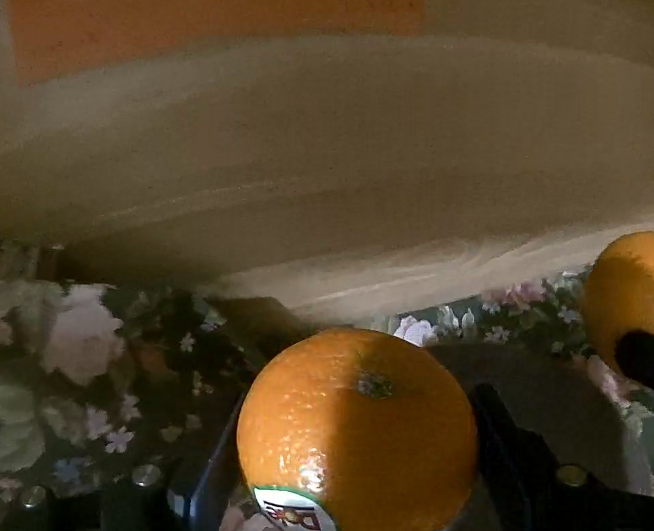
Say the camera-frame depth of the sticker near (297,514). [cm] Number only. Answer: 7.1
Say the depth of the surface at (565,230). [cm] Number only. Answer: 30.1
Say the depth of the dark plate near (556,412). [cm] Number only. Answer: 20.7
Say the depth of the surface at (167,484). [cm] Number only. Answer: 6.9
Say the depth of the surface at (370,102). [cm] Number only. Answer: 20.0
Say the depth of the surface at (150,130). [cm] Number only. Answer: 17.7
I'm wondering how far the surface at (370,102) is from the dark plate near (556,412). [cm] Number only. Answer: 20.2
